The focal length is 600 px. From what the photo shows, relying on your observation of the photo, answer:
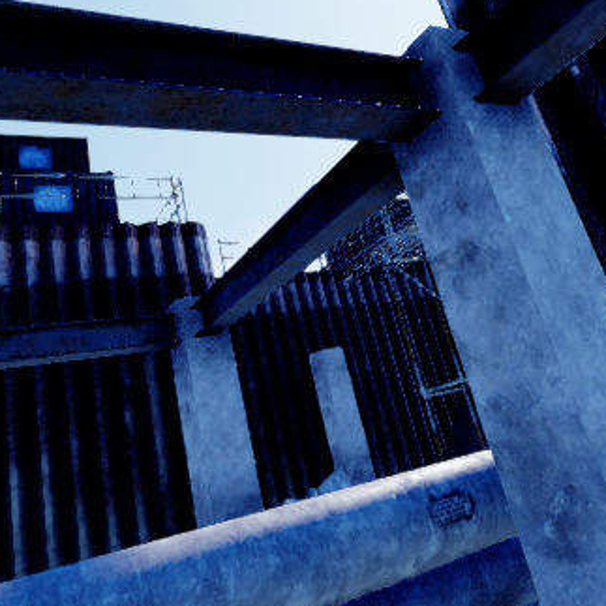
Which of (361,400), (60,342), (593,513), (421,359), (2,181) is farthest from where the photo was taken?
(421,359)

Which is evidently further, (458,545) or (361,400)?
(361,400)

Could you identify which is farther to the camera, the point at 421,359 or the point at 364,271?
the point at 421,359

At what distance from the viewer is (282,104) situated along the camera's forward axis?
2.88m

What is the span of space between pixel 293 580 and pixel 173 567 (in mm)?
785

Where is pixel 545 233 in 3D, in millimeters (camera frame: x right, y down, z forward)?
(1270, -385, 3213)

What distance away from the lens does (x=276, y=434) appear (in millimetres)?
17086

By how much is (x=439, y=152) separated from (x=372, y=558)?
278 cm

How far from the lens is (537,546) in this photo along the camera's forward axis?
3.18 metres

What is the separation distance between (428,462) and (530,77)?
17.3 metres

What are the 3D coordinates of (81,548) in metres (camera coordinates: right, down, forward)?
(-3.72, 4.01, 10.43)

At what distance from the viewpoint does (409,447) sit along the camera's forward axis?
19151mm

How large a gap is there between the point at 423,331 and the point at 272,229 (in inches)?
632

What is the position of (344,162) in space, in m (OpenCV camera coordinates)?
(0.31, -1.09, 4.50)

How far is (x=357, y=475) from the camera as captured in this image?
539 inches

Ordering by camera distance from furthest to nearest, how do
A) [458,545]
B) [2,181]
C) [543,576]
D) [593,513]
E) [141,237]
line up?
[2,181]
[141,237]
[458,545]
[543,576]
[593,513]

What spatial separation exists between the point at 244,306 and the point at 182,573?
3.20 m

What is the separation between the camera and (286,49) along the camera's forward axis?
3.02 m

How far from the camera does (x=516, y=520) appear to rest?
3.27 metres

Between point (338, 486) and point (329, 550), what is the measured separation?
24.3ft

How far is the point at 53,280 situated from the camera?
11.5m

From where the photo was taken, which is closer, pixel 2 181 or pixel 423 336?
pixel 2 181

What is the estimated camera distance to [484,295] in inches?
129
